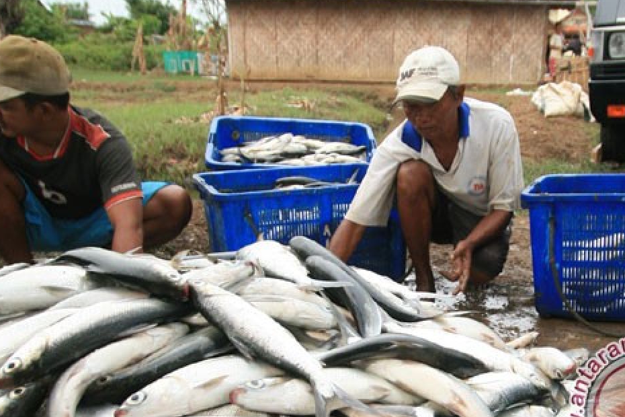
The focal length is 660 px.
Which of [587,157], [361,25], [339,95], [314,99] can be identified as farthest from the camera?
[361,25]

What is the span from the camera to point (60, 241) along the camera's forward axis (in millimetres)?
4397

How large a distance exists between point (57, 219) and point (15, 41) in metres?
1.17

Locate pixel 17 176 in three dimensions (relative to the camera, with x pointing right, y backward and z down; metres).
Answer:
(-1.82, -4.12, -0.20)

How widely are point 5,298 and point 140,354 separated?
2.10 ft

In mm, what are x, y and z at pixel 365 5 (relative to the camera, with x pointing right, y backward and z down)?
(1683, -20958, -6397)

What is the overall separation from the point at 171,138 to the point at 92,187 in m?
4.41

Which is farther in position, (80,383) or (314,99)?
(314,99)

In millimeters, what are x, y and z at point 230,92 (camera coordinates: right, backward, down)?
(-2150, -17554, -3053)

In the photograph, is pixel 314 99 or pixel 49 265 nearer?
pixel 49 265

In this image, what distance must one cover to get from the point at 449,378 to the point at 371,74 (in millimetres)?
19816

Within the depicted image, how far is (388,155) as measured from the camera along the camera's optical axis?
4.12 meters

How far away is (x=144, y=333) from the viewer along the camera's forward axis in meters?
2.29

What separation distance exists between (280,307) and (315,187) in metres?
1.77

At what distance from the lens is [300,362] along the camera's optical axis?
2082mm

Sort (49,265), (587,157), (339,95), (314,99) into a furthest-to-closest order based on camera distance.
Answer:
1. (339,95)
2. (314,99)
3. (587,157)
4. (49,265)

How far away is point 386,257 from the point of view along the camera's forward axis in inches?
173

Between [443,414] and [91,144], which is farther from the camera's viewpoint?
[91,144]

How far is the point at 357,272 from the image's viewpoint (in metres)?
2.92

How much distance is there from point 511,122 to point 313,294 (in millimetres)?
2103

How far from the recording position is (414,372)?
2.13 m

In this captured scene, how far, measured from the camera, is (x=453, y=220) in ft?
14.2

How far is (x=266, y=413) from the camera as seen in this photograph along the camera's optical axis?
2.04 metres
